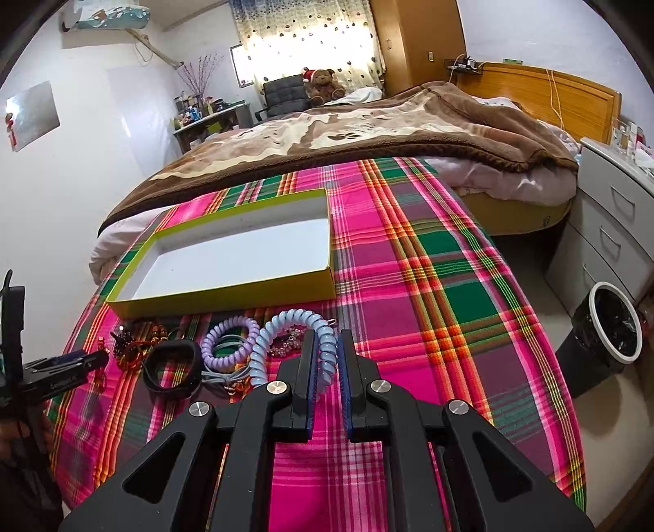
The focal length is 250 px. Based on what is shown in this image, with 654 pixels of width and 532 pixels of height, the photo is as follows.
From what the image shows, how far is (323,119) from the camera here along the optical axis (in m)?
1.262

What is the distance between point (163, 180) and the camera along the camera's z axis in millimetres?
756

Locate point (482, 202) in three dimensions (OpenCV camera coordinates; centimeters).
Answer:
(41.7, -19.1, 55.1)

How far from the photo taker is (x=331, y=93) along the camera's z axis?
6.563 feet

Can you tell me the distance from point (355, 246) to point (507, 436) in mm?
214

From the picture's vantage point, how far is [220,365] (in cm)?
16.5

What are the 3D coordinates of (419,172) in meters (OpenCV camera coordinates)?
(0.149, -0.162, 0.354)

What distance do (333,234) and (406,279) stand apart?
0.102m

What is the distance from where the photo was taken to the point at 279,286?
0.195 m

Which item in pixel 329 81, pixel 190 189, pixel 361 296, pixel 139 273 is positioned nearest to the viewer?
pixel 361 296

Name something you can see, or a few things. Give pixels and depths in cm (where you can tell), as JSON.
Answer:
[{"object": "pale blue spiral hair tie", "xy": [286, 332]}, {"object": "shallow green-rimmed box", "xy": [229, 287], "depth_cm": 19.2}]

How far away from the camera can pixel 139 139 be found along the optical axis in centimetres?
144.5

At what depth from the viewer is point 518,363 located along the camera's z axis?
0.129m

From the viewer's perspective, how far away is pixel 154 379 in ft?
0.530

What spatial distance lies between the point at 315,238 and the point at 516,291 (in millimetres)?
210

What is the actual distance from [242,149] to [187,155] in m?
0.393

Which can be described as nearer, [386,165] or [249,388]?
[249,388]

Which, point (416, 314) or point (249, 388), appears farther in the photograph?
point (416, 314)
